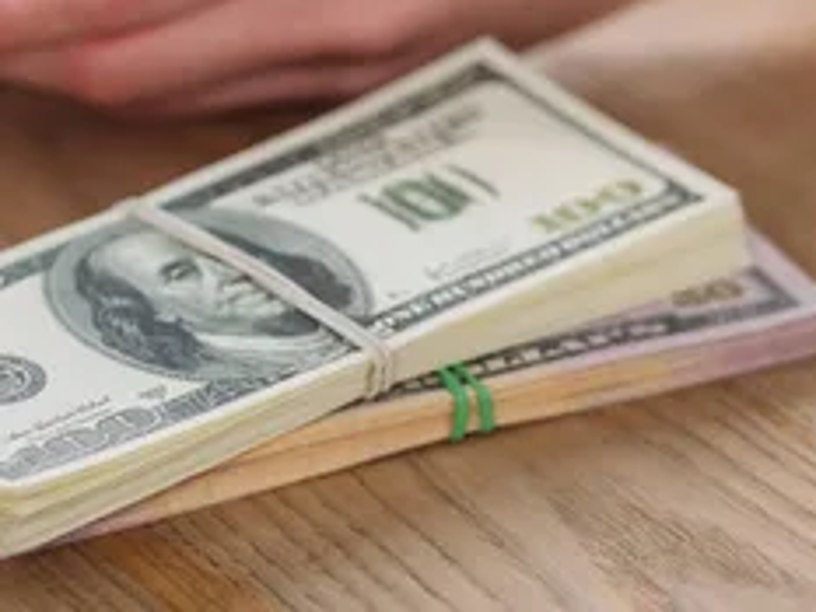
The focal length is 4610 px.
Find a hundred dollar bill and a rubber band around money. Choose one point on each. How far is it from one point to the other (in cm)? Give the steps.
Hundred dollar bill: at (218, 337), depth: about 78.0 cm
Rubber band around money: at (274, 288), depth: about 79.0 cm
Difference in the image plane: about 1.3 cm
Depth difference = 79.0 - 78.0 = 1.0 cm
Total distance = sqrt(difference in the image plane^2 + depth difference^2) = sqrt(1.3^2 + 1.0^2) = 1.6 cm
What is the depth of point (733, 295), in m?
0.809
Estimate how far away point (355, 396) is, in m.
0.777
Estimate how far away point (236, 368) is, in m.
0.773
